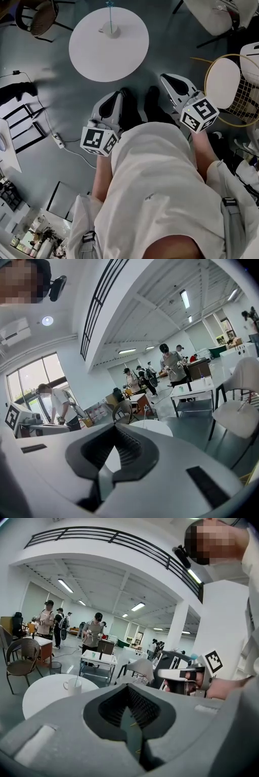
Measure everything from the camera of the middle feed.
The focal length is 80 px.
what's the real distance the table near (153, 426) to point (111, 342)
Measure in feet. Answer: About 10.5 feet
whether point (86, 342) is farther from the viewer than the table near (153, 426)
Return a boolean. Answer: True
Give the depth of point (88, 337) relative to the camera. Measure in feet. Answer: About 8.1 feet
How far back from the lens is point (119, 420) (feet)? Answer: About 5.2 feet
